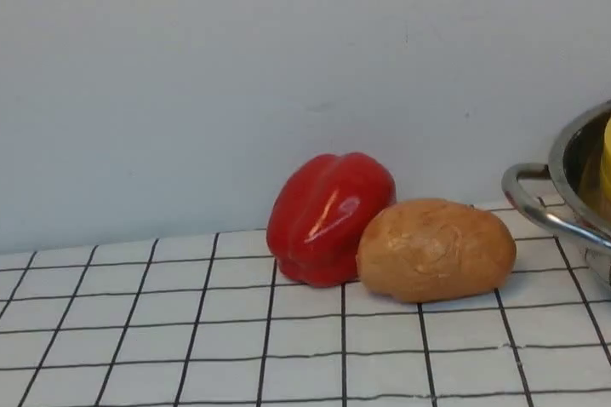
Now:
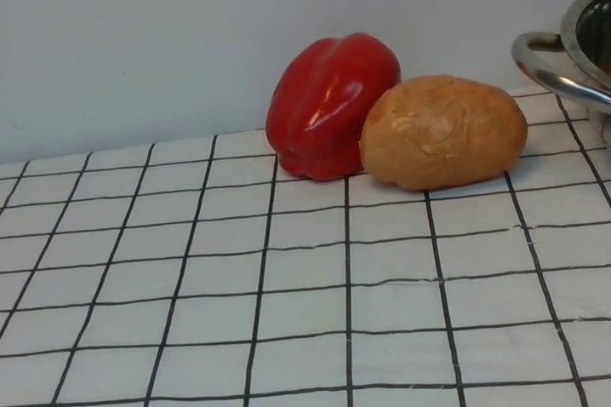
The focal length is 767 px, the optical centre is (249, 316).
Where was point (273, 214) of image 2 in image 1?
[272, 320]
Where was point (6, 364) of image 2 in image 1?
out of view
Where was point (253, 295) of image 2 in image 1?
[252, 404]
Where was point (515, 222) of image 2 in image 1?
[504, 341]
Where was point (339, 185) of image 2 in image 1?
[336, 291]
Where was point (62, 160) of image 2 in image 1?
[68, 252]
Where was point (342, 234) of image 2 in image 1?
[339, 344]
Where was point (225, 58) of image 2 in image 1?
[229, 163]
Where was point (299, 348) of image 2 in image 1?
out of view
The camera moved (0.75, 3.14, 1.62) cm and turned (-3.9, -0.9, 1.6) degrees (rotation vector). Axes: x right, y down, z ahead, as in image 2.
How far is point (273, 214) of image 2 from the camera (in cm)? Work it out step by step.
Match in image 1: (272, 320)
Lens distortion: small
Corrected for the turn = (272, 320) rotated by (3.9, 0.9, -1.6) degrees = (283, 267)
Parallax in y = 267 - 214 = 53 px
Pixels from centre = 267 - 316 = -49 px
Depth = (focal length × move down - pixels from centre × move ahead) / parallax = (767 × 3.14 - (-49) × 1.62) / 53 = (2408.38 - (-79.38)) / 53 = 2487.76 / 53 = 46.9 cm
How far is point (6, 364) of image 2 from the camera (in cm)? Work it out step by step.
Match in image 1: out of view, so can't triangulate
Estimated depth ≈ 40.3 cm
